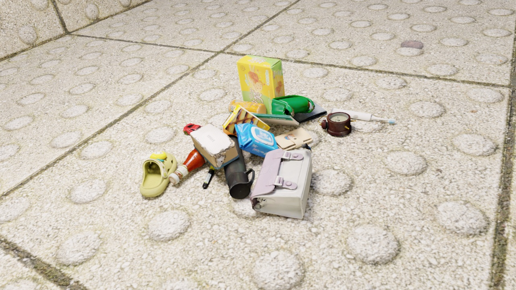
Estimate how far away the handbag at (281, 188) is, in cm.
101.9
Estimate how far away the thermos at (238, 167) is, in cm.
111.4
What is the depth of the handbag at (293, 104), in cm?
129.3
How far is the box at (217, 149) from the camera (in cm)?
111.9
